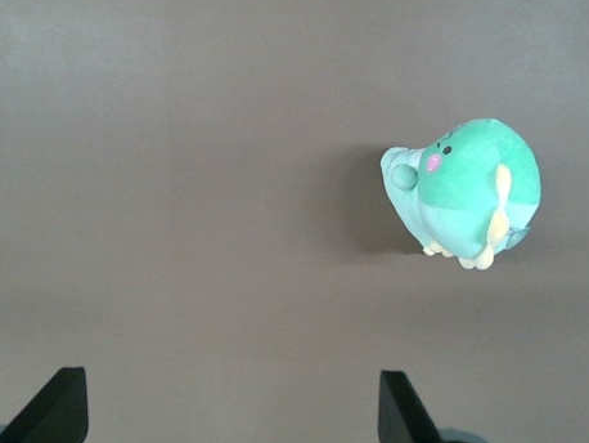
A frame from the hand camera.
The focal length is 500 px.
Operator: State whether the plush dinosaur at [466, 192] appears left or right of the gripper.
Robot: right
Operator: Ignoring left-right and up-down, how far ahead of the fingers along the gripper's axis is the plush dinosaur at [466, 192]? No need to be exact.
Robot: ~10 inches
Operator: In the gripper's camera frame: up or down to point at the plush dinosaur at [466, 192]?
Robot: up
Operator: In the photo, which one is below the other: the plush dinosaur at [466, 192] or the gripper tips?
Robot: the gripper tips
